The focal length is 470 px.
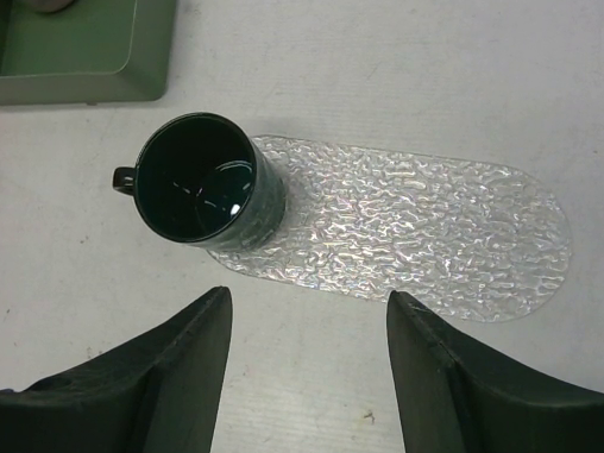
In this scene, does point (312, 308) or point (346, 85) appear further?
point (346, 85)

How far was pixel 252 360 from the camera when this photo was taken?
37.0 cm

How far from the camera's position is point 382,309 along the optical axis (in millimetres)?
351

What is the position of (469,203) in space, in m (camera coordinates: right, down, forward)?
(0.125, -0.017, 0.347)

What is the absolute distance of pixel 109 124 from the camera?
0.442m

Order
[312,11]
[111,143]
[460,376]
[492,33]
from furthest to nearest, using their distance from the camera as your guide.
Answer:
[111,143], [312,11], [492,33], [460,376]

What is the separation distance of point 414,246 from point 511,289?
0.076 m

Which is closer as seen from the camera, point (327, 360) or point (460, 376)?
point (460, 376)

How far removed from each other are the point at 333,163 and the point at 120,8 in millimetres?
266

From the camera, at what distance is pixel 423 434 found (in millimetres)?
97

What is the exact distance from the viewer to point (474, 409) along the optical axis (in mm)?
68

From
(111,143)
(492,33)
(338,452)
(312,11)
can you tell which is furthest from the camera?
(111,143)

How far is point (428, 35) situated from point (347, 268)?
7.83 inches

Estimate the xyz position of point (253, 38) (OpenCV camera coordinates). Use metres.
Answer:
(-0.042, -0.166, 0.418)

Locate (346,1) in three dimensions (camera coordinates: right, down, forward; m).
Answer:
(0.038, -0.191, 0.401)

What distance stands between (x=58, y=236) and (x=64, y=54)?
0.591 ft

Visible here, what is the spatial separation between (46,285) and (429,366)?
0.427 m

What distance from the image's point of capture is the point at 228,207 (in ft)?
1.275

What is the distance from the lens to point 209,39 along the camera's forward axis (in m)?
0.429

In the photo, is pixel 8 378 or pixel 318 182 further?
pixel 8 378

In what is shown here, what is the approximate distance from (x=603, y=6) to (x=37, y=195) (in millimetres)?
507

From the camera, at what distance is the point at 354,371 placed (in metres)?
0.348

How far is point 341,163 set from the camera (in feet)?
1.240
